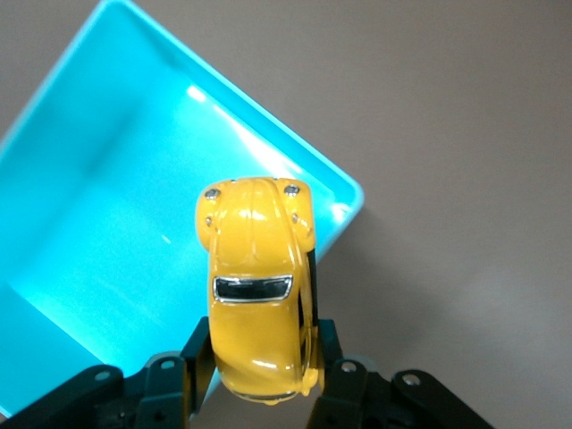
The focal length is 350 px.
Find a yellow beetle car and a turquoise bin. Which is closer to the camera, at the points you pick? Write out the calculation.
Yellow beetle car: pixel (255, 221), depth ≈ 13.2 cm
Turquoise bin: pixel (131, 124), depth ≈ 35.4 cm
Comparison: 13.2 < 35.4
Answer: yellow beetle car
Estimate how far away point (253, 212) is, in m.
0.13
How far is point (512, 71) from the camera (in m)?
0.33
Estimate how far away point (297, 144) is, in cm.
25.7
